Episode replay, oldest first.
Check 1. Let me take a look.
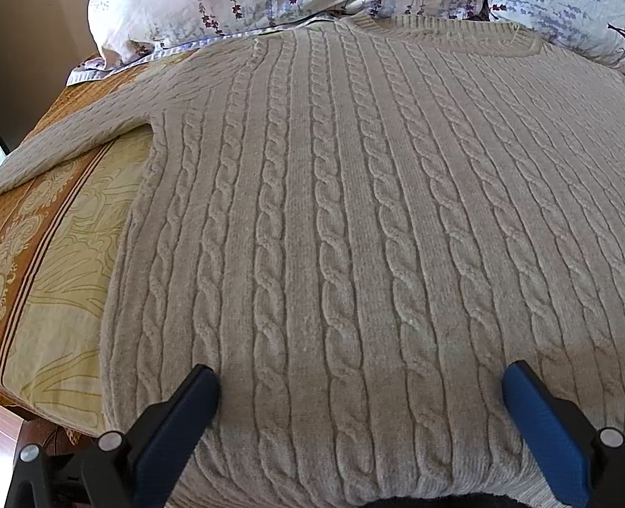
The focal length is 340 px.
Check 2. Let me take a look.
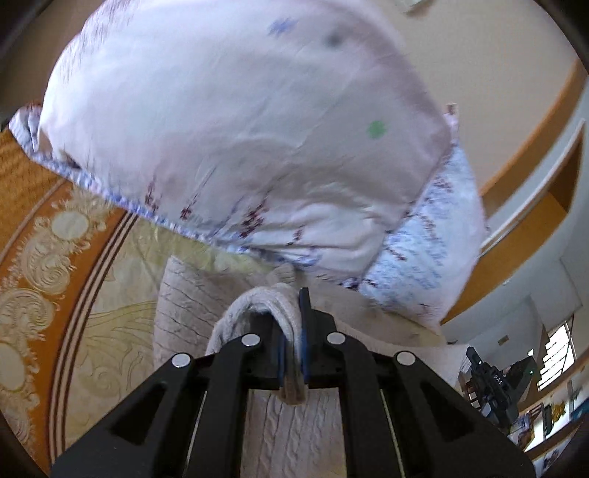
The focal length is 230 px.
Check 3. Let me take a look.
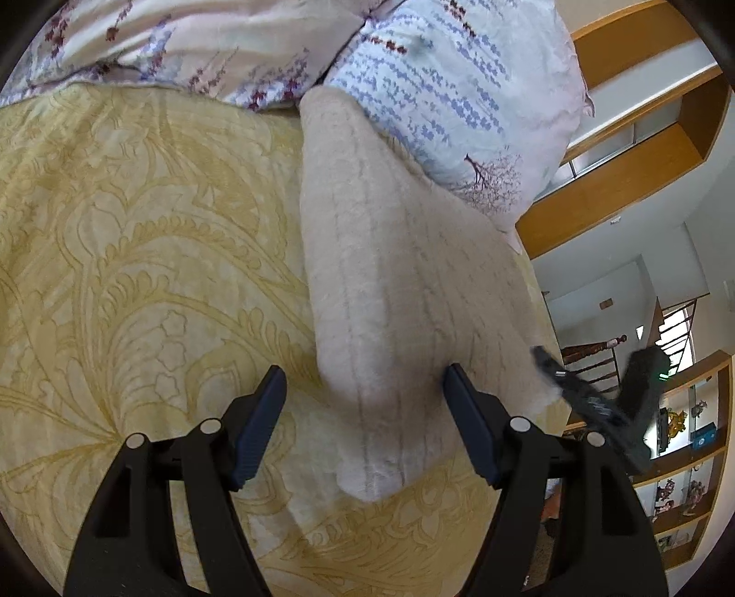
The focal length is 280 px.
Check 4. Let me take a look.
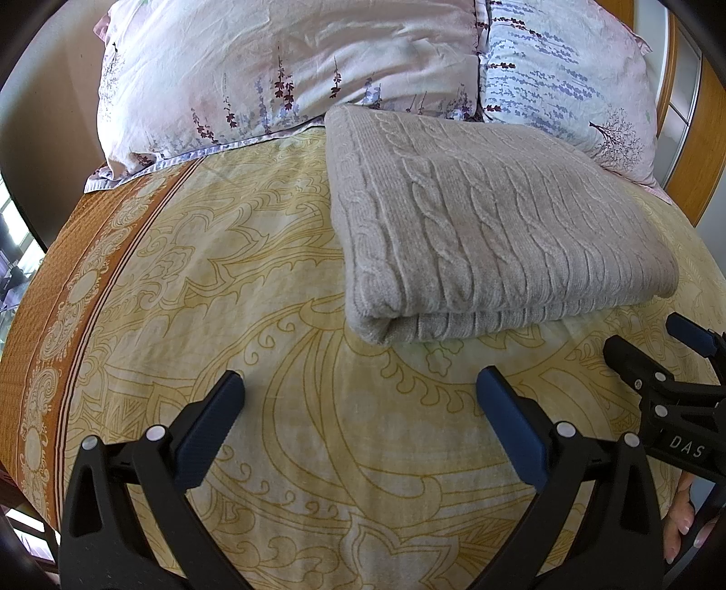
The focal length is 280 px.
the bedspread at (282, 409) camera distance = 11 cm
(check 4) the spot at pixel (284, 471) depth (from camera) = 9 cm
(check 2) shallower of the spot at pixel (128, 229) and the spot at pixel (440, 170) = The spot at pixel (128, 229)
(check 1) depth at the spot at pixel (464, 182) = 15 cm
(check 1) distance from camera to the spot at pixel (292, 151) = 18 cm
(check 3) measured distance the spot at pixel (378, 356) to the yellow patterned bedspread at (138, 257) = 11 cm
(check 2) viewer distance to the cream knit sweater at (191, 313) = 17 cm
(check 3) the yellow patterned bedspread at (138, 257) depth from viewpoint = 9 cm
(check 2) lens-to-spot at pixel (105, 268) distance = 15 cm
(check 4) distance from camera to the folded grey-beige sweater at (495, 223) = 11 cm
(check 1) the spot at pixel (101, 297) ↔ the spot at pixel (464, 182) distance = 19 cm
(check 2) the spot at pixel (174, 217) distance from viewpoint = 20 cm
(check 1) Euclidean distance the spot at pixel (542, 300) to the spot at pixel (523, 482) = 7 cm
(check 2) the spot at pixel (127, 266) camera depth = 16 cm
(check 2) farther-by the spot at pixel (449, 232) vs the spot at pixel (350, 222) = 10 cm
